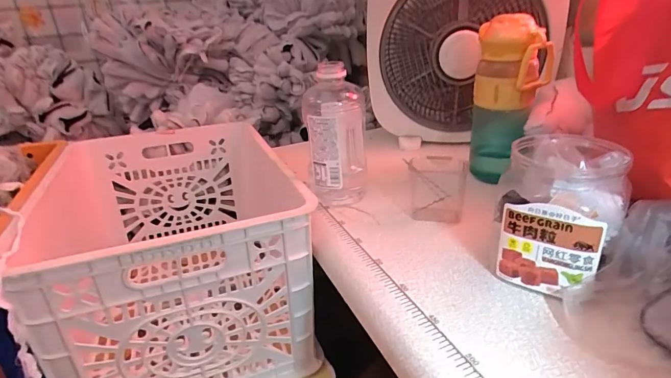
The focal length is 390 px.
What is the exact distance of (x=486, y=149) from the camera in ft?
2.04

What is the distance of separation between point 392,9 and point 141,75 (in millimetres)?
749

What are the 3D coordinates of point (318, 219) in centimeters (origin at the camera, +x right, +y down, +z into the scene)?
(-2.3, 4.4, 55.0)

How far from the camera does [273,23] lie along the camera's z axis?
1176mm

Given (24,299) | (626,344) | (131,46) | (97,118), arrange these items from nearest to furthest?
1. (626,344)
2. (24,299)
3. (131,46)
4. (97,118)

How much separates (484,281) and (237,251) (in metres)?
0.27

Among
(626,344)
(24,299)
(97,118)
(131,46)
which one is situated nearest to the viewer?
(626,344)

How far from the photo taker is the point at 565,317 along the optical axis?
34.5 cm

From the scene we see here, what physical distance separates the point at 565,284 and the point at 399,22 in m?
0.60

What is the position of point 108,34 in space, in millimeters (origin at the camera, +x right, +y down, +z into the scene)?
(-586, -399, 1009)

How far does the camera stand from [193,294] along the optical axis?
454 mm

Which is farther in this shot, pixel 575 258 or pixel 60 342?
pixel 60 342

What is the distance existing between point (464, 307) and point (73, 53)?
155.6cm

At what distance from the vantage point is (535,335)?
33.4cm

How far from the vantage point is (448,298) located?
38.3 cm

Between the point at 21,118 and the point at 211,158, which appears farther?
the point at 21,118

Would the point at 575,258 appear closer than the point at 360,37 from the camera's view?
Yes

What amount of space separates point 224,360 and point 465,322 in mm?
327

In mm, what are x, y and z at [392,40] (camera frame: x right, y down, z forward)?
(115, -300, 788)

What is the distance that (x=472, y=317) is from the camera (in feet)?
1.17

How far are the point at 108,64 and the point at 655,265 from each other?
125.4 centimetres

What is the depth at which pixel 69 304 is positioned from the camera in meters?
0.40

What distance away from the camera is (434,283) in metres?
0.40
